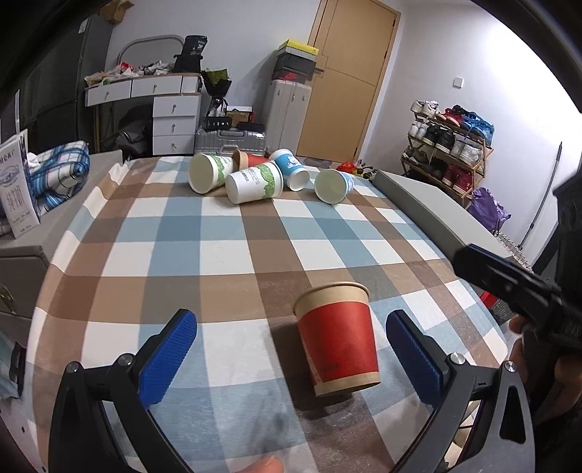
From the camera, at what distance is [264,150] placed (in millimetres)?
1559

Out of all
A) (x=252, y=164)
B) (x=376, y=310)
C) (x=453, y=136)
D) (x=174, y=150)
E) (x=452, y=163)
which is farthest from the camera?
(x=174, y=150)

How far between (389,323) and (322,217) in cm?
30.8

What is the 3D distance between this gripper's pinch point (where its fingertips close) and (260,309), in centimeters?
9.6

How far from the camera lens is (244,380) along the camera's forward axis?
0.157 metres

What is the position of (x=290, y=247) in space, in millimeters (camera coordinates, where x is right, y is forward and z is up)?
(-1, 308, 2)

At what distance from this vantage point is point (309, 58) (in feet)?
4.126

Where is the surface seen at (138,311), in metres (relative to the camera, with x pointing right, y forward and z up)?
(-0.149, 0.174, -0.061)

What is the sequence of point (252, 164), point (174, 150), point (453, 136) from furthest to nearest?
1. point (174, 150)
2. point (453, 136)
3. point (252, 164)

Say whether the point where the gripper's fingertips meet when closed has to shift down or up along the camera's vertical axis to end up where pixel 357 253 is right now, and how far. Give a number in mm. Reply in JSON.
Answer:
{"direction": "up", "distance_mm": 28}

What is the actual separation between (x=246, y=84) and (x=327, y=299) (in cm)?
209.1

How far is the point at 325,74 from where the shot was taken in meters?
1.648

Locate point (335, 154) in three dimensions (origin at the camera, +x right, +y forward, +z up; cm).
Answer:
(48.5, 226.7, 103.0)

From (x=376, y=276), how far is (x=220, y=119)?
135.9cm

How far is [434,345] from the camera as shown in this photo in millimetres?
72

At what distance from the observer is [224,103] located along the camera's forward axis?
147.4 cm

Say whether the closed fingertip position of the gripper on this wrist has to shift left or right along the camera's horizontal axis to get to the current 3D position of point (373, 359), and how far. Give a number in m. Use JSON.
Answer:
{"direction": "right", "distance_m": 0.060}

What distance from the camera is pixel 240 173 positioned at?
34.0cm

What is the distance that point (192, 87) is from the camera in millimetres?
1165

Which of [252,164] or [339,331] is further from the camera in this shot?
[252,164]

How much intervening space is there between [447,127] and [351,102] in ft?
3.714

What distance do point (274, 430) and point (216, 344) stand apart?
0.294 ft

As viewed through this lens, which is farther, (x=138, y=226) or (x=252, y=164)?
(x=252, y=164)

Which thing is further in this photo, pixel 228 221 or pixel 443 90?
pixel 443 90

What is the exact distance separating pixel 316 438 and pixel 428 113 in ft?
5.961

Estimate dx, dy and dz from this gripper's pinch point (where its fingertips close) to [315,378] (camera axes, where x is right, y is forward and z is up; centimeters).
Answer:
(1.8, 1.4, -6.1)

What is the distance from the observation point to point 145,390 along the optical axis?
5.3 centimetres
